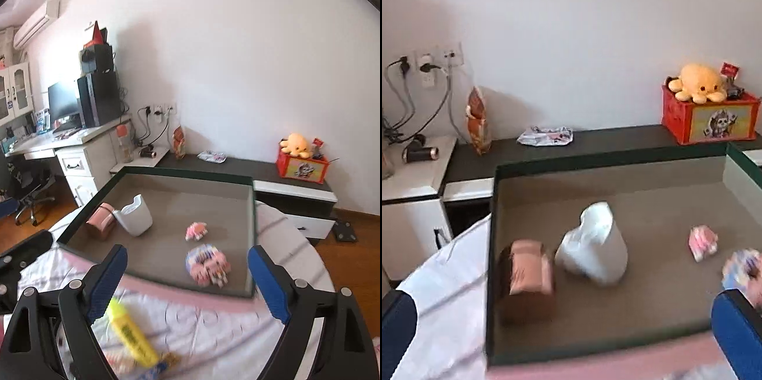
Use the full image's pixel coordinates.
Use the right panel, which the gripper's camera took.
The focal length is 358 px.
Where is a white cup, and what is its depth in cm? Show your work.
Pixel: (593, 249)
Endpoints: (584, 276), (613, 214)
Apparent size = √((613 - 584)² + (276 - 214)²) = 68 px
Actual size ≈ 5.5 cm
Distance from the camera = focal length · actual size / apparent size = 358 · 5.5 / 68 = 29.0 cm
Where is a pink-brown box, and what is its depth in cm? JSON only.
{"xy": [526, 281], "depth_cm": 25.3}
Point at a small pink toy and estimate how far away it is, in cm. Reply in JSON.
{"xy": [703, 243], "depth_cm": 30.9}
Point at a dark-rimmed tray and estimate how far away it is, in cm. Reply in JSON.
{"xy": [611, 161], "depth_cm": 39.3}
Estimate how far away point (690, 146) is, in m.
0.396
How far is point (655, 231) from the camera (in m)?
0.354
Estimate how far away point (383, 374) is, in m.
0.079
